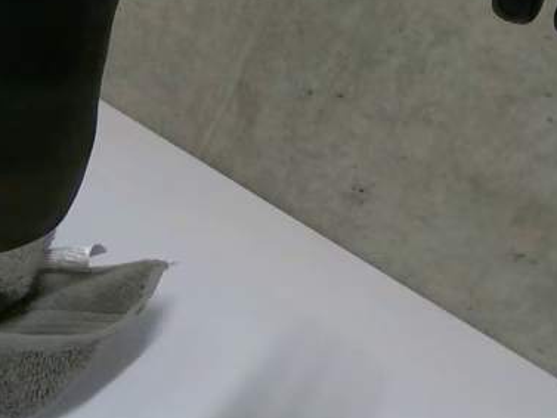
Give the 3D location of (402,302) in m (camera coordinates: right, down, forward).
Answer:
(0.146, 0.109, 0.683)

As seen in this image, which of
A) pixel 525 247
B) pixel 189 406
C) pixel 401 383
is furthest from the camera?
pixel 525 247

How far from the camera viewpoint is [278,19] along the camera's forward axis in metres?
0.692

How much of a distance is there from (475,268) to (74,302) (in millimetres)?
448

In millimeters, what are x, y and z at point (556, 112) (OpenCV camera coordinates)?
(303, -104, 600)

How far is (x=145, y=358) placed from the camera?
441 millimetres

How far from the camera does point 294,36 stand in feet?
2.262

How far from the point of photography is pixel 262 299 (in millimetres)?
569

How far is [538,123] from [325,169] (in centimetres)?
25.7

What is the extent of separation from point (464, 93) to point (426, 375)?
30.7cm

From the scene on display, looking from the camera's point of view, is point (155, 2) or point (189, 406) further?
point (155, 2)

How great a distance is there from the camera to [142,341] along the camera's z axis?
0.454 metres

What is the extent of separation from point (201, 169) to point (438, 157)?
11.77 inches

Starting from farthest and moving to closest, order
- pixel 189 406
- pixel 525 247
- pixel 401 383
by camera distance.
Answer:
pixel 525 247 > pixel 401 383 > pixel 189 406

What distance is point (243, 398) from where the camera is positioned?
0.448m

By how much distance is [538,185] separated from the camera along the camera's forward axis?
24.79 inches

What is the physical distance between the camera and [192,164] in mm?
760

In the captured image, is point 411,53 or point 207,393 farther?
point 411,53

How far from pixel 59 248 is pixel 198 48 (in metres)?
0.344

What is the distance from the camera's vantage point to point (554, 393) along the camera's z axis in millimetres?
646

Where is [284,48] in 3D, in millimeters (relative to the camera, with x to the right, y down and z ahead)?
(8, -196, 698)

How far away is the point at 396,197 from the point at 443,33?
0.201m

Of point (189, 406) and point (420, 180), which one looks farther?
point (420, 180)
